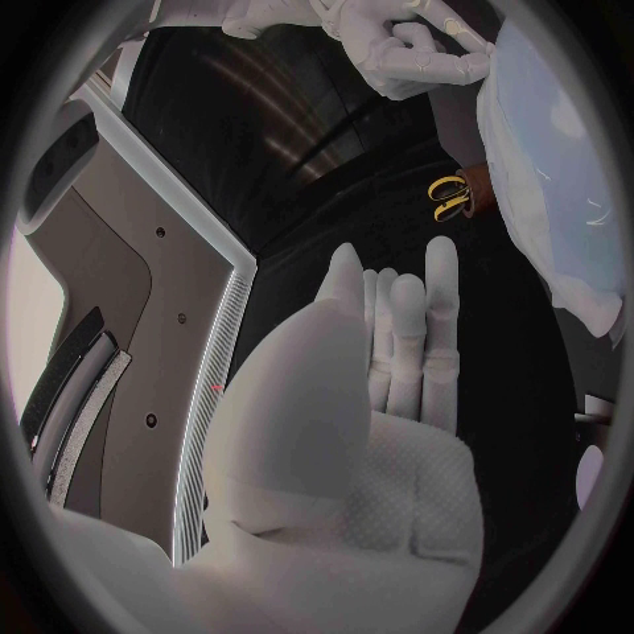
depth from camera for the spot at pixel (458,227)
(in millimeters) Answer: 585 millimeters
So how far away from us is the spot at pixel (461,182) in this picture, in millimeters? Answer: 232 millimeters
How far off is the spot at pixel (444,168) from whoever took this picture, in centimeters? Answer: 67.0 centimeters
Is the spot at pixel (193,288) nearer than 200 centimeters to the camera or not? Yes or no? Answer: yes
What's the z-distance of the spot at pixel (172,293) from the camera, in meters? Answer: 1.013 meters
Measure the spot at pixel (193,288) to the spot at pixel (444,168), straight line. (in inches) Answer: 68.3 inches
